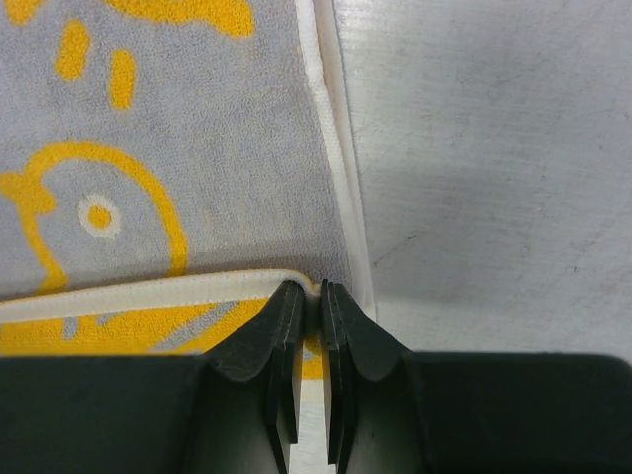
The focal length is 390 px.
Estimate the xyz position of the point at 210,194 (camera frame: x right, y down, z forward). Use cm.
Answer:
(-4.2, -1.7, 15.4)

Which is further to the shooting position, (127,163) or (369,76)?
(127,163)

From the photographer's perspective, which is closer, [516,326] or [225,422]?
[225,422]

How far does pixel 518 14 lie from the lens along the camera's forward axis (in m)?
0.12

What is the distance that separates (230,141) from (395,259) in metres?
0.08

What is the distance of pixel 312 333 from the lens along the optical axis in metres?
0.15

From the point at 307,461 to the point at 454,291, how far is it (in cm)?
13.2

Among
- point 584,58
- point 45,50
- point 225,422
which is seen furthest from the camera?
point 45,50

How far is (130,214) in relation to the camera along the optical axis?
0.16 meters

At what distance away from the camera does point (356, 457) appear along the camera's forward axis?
6.1cm

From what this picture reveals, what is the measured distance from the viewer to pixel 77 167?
0.16 meters

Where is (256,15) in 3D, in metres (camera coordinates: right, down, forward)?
(-0.019, -0.073, 0.127)

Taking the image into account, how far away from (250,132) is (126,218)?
6.7 centimetres

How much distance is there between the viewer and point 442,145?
13.8 cm

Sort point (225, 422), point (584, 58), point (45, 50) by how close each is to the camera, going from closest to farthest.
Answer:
1. point (225, 422)
2. point (584, 58)
3. point (45, 50)

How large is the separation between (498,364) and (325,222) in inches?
4.70

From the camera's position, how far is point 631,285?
0.15m

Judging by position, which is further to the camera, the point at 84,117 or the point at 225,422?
the point at 84,117

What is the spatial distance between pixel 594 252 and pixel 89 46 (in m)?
0.20

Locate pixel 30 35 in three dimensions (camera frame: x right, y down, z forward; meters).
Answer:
(-0.103, -0.073, 0.139)

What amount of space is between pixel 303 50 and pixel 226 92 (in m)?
0.03

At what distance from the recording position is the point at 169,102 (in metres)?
0.14

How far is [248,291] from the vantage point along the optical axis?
6.35 inches
